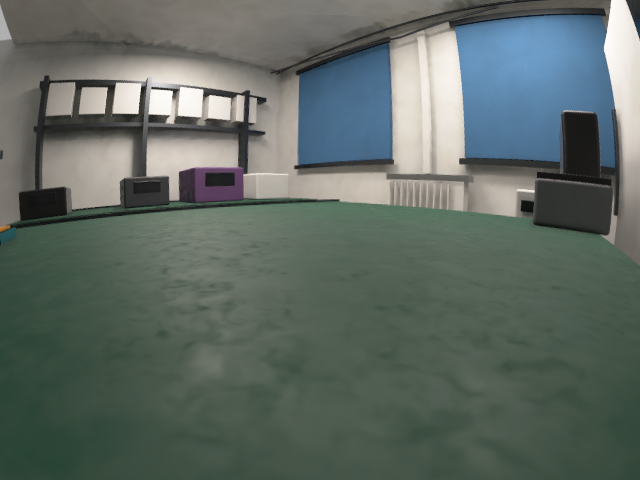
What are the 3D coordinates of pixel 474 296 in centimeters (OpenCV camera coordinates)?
(17.9, 6.5, 29.5)

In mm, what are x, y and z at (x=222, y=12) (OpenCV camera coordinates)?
(-1125, -2625, 2442)

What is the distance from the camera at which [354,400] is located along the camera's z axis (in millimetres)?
145

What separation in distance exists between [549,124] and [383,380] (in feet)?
9.322

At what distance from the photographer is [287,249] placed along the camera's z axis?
542 millimetres

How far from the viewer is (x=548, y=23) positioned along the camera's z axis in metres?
1.528

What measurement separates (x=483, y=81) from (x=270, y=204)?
236.4cm

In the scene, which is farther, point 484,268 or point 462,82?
point 462,82

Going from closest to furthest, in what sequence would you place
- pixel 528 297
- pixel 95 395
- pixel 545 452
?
1. pixel 545 452
2. pixel 95 395
3. pixel 528 297

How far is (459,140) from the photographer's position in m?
2.572

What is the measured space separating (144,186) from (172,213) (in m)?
1.423

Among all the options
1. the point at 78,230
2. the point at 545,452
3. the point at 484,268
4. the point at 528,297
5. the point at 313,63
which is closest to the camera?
the point at 545,452

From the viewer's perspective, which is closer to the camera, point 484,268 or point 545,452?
point 545,452

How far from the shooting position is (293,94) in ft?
14.040

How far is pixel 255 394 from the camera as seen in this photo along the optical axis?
0.148 m

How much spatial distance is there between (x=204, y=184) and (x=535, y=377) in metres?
3.059

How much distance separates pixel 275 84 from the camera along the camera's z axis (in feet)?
14.533

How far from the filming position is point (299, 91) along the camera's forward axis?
408.3 centimetres

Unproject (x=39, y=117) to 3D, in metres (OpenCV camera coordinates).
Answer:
(-3.166, -1.383, 1.901)

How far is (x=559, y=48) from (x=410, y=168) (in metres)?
2.137

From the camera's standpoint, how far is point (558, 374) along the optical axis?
0.446 feet

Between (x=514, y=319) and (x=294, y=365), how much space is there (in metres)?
0.213

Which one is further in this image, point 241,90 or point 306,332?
point 241,90
